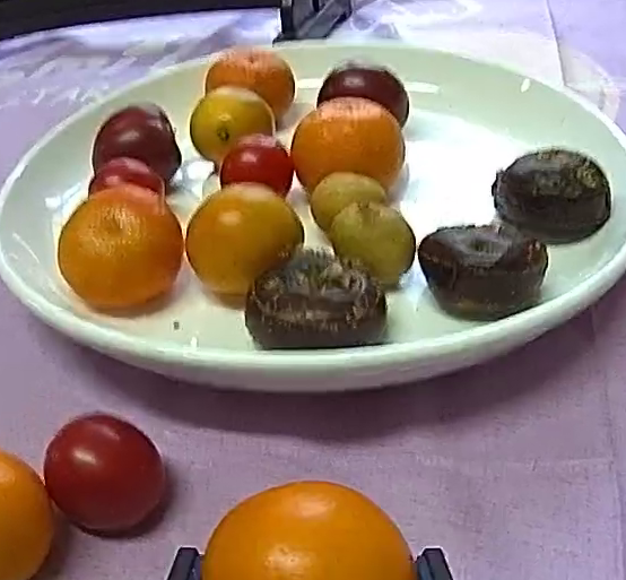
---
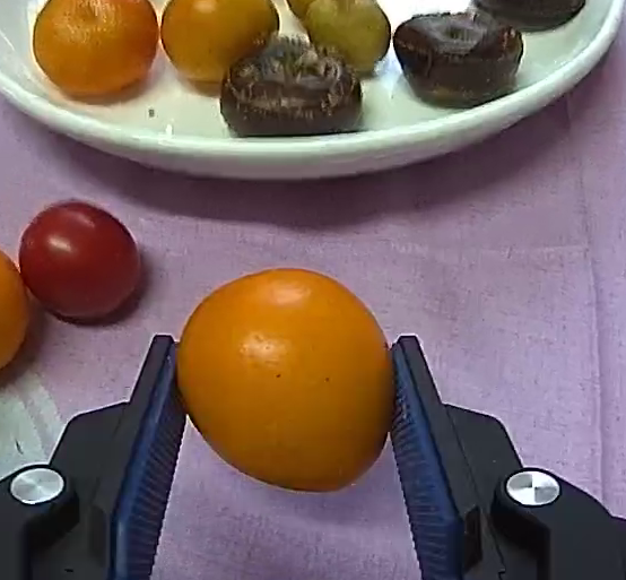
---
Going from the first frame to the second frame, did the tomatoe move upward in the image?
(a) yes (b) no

a

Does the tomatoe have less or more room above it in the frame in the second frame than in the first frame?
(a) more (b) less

b

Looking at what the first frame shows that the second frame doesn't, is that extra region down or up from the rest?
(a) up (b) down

a

